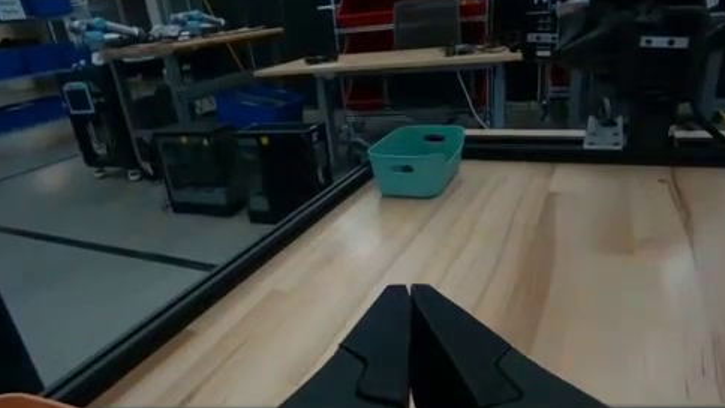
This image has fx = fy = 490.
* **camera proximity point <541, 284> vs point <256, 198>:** point <541, 284>
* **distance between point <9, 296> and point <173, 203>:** 1.08 m
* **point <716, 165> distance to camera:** 0.62 m
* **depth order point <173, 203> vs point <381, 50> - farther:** point <381, 50>
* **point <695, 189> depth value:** 0.56 m
